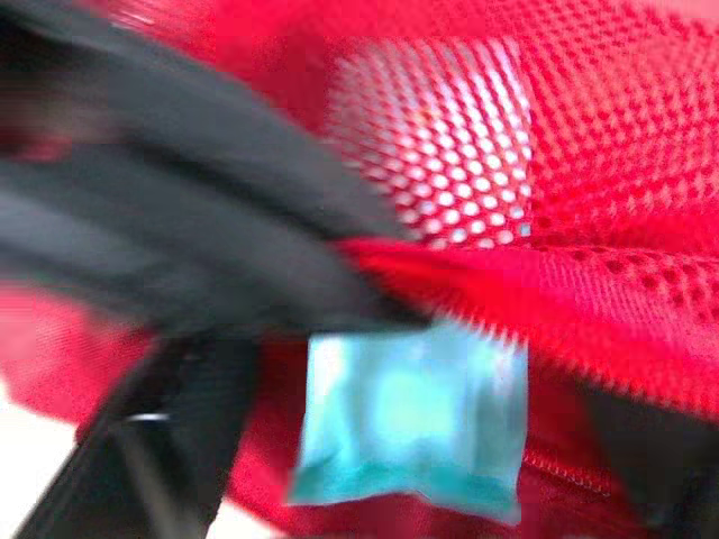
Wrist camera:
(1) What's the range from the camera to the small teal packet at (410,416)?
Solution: 8.2 cm
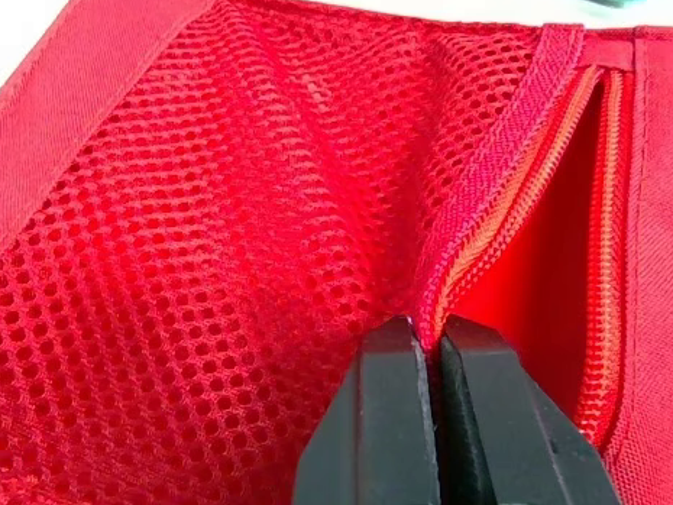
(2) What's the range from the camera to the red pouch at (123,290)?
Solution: 11.1 cm
